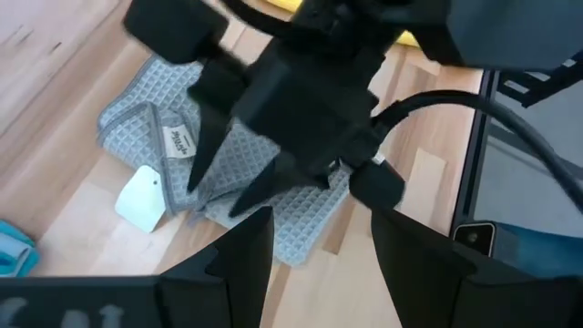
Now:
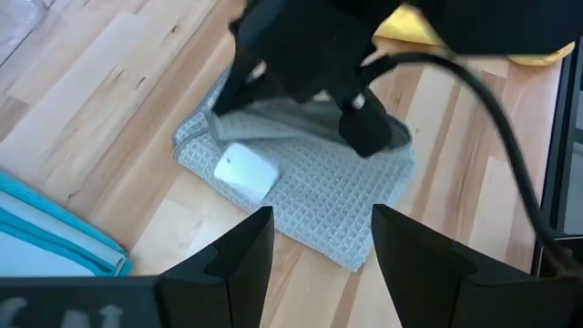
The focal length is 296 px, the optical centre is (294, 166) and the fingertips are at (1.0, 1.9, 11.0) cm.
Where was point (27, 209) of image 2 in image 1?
out of view
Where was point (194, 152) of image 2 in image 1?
[120, 140]
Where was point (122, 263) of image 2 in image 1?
[26, 255]
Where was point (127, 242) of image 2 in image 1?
[36, 230]
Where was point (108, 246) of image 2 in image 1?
[10, 235]
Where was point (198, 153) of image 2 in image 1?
[125, 142]
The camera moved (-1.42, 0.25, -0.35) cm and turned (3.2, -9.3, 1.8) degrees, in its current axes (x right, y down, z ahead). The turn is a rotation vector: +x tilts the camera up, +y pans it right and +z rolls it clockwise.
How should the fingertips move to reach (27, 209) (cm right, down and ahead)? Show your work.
Match in image 1: out of view, so can't triangulate
Depth: about 24.3 cm
Right of the camera: about -22.2 cm
Down from the camera: about 3.5 cm
From the fingertips = (right, down, depth) - fingertips = (-22.2, 3.5, 24.3) - (1.0, 1.9, 11.0) = (-23.2, 1.6, 13.3) cm
Between the fingers? no
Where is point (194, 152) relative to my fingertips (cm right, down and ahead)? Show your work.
Match in image 1: (120, 140)
Lens distortion: small, but the parallax is too slight for a reliable depth
Depth: about 25.7 cm
Right of the camera = (x - centre x) * depth / focal length = (194 - 294) * 25.7 / 296 = -8.7 cm
Down from the camera = (y - centre y) * depth / focal length = (152 - 166) * 25.7 / 296 = -1.2 cm
From the fingertips = (right, down, depth) - fingertips = (-8.7, -1.2, 25.7) - (1.0, 1.9, 11.0) = (-9.7, -3.1, 14.7) cm
Between the fingers? no
